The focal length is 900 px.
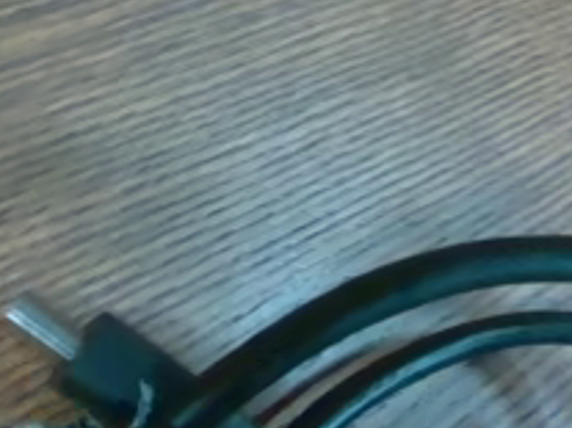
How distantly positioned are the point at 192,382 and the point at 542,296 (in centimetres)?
8.8

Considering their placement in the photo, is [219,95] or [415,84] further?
[415,84]

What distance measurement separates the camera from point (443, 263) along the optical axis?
13.1cm

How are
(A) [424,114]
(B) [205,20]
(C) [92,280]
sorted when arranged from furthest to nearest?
(A) [424,114], (B) [205,20], (C) [92,280]

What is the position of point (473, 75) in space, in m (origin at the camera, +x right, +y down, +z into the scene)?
(0.035, -0.027, 0.180)

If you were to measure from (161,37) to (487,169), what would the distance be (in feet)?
0.23

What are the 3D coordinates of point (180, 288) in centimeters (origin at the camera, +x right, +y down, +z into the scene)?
(-1.6, 1.1, 13.5)

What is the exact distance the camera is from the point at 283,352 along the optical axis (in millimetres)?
116

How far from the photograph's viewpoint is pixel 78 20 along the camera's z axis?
0.14m

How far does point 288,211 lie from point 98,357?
51mm

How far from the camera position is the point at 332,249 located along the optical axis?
0.15 m

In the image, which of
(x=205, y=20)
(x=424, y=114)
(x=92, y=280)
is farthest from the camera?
(x=424, y=114)

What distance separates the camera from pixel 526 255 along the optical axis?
135 mm

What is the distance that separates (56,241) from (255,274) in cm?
3.3

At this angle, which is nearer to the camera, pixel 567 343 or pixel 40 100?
pixel 40 100

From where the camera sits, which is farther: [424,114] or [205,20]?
[424,114]

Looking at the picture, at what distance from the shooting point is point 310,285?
5.83 inches

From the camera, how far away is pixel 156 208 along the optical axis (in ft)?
0.45

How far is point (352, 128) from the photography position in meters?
0.16

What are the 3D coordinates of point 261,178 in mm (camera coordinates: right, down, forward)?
(-5, -6, 147)

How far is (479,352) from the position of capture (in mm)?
159

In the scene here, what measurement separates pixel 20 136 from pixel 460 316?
0.08 meters
